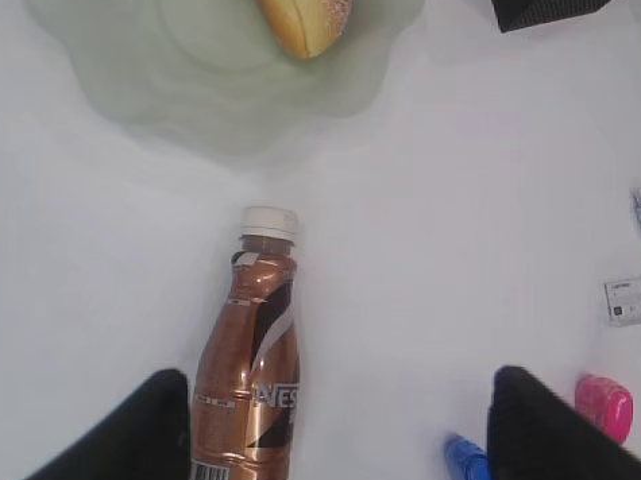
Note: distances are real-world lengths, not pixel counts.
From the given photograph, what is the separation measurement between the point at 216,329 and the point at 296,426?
0.278ft

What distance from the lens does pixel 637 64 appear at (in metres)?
0.45

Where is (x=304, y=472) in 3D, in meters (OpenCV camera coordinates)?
(-0.010, 0.140, 0.401)

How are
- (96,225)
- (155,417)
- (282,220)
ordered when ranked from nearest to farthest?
1. (155,417)
2. (282,220)
3. (96,225)

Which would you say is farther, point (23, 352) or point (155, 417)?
point (23, 352)

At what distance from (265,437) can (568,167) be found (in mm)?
260

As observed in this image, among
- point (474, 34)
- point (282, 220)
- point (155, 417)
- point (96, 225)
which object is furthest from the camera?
point (474, 34)

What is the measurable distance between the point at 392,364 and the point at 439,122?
159 mm

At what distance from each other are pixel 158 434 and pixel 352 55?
328 mm

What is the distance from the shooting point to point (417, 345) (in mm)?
415

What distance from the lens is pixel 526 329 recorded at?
424 millimetres

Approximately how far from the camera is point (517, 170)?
1.421ft

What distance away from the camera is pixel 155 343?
39.9cm

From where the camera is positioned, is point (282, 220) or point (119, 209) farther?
point (119, 209)

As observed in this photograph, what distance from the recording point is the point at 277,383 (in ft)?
1.16

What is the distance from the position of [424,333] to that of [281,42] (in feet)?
0.65

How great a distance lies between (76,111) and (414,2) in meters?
0.21

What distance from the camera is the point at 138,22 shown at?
409 mm

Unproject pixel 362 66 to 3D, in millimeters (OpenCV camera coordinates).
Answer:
(24, -101, 387)

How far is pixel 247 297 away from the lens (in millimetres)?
362

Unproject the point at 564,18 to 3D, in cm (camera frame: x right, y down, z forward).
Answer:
(16.2, -14.7, 44.3)

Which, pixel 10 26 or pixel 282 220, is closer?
pixel 282 220

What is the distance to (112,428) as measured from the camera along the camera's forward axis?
9.6 cm
